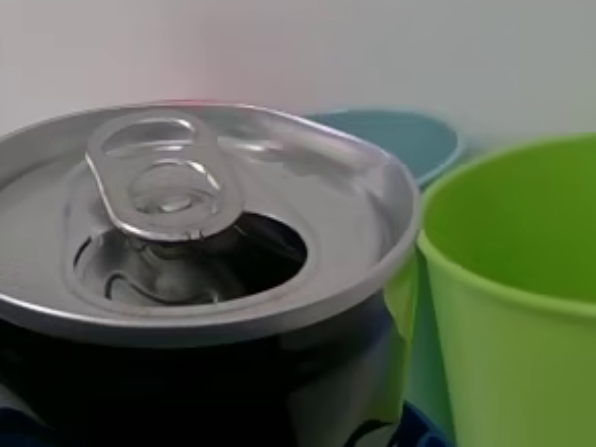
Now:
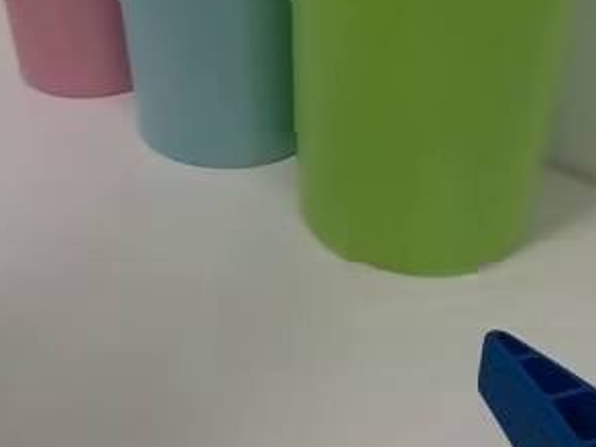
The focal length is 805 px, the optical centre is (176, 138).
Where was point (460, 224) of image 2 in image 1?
out of view
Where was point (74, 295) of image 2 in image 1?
out of view
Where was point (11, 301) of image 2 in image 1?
out of view
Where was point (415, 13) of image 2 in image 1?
out of view
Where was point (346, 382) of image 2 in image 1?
out of view
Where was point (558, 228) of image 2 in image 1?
out of view
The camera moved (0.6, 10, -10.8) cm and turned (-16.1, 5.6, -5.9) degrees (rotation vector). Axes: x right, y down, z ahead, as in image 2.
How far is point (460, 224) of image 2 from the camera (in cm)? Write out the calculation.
Match in image 1: out of view, so can't triangulate
Depth by eye ≈ 45.0 cm
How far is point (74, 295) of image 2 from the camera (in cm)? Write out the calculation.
Match in image 1: out of view, so can't triangulate
Depth by eye ≈ 48.0 cm
